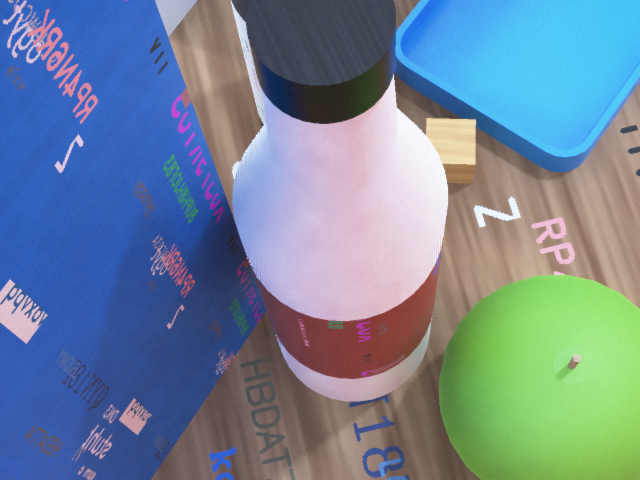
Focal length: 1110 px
proximity winner the spot at (x=637, y=283) vs the bottle located at (x=339, y=198) - the bottle located at (x=339, y=198)
farther from camera (the spot at (x=597, y=332) vs the spot at (x=616, y=6)) - the spot at (x=616, y=6)
the cube located at (x=454, y=146) range from camera - 44 cm
larger camera distance the spot at (x=326, y=13) or the spot at (x=404, y=369) - the spot at (x=404, y=369)
